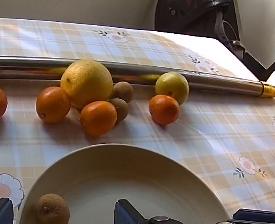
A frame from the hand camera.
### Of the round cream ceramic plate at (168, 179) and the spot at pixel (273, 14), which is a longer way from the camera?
spot at pixel (273, 14)

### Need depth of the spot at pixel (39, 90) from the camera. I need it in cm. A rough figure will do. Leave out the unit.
34

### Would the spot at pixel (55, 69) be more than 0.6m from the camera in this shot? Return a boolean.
False

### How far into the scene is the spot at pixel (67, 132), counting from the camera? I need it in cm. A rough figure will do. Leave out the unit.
31

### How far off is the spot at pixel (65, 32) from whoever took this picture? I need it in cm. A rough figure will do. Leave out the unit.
48

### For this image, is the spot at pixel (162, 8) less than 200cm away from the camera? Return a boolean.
True

